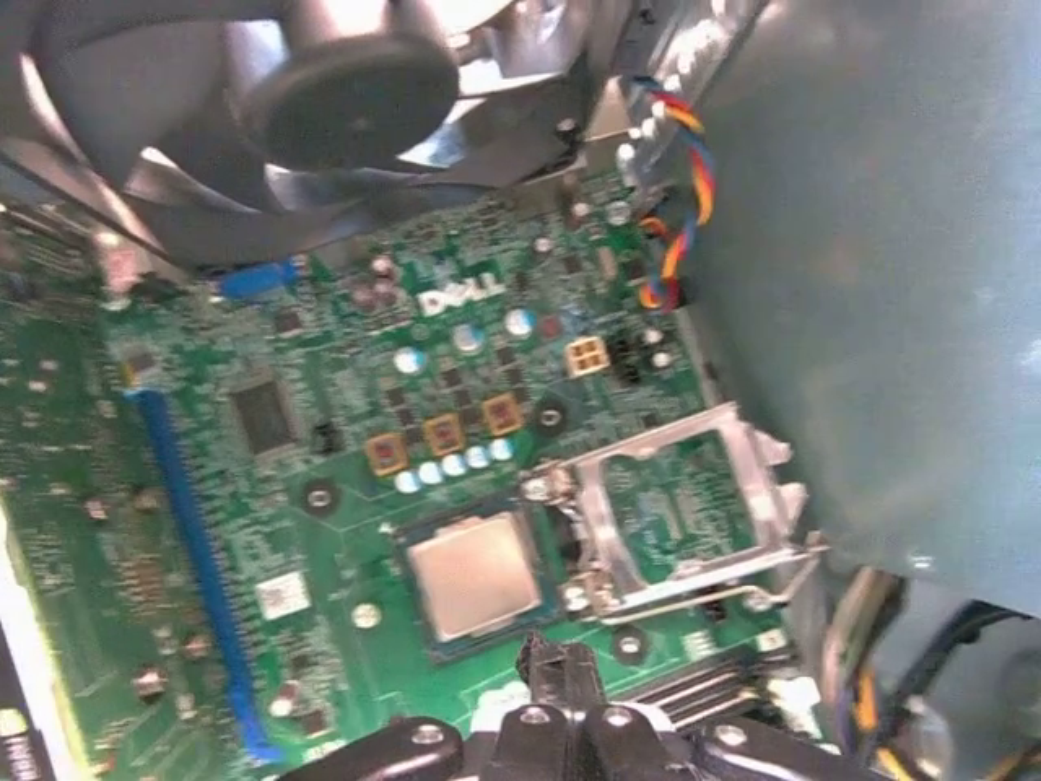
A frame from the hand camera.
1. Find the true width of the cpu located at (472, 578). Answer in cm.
3.5
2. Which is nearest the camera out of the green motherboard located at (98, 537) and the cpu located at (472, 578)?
green motherboard
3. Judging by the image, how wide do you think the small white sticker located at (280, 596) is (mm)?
15
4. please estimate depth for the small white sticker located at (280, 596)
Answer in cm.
19.5
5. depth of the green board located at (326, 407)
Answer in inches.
7.9
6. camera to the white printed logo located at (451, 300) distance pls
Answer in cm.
20.6
